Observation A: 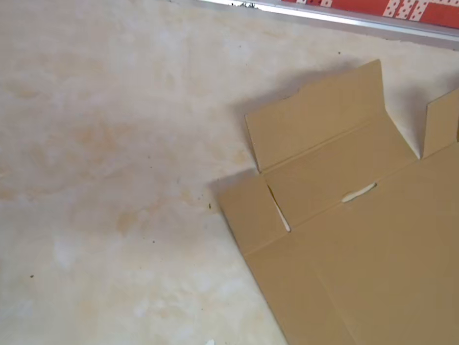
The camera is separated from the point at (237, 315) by 24.8 centimetres.
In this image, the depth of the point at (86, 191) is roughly 26.9 centimetres.
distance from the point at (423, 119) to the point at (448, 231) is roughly 11.1 centimetres
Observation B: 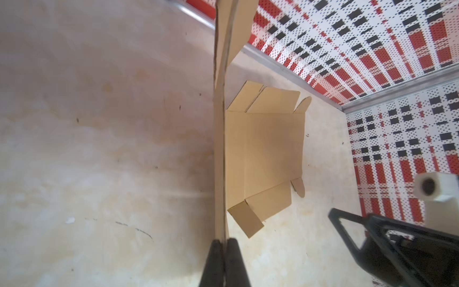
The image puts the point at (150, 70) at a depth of 26.8 centimetres.
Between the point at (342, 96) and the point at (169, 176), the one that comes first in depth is the point at (169, 176).
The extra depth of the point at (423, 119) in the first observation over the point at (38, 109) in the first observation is 6.6 centimetres.
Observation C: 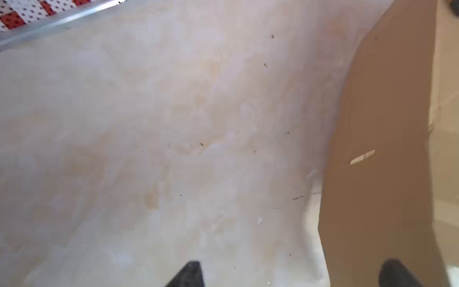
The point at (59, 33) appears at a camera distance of 38.2 centimetres.
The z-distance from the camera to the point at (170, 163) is 31.5 centimetres.
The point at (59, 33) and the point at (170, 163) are 21.6 centimetres apart.
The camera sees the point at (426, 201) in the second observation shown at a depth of 23.2 centimetres.
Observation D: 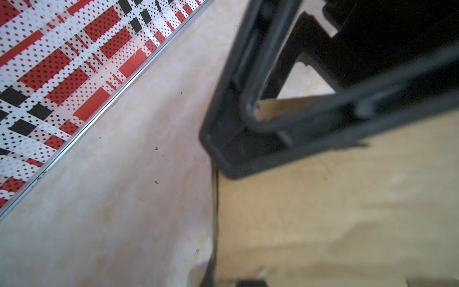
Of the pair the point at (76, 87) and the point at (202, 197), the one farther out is the point at (76, 87).
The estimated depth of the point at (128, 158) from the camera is 23.7 centimetres.
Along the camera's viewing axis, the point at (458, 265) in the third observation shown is 24.4 centimetres out.
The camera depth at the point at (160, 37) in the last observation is 38.1 centimetres.
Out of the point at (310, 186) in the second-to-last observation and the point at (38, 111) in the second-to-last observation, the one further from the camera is the point at (38, 111) in the second-to-last observation.
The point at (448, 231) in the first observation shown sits 30.9 centimetres from the camera.
